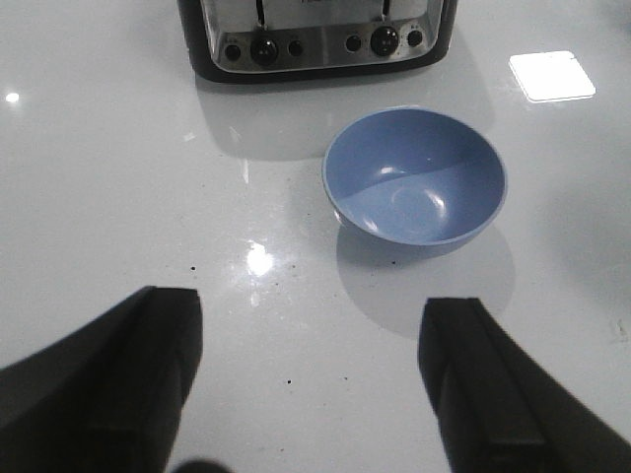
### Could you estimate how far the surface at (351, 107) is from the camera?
48.5 cm

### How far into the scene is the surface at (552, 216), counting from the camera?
40.0 cm

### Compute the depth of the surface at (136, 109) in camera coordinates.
49.0 cm

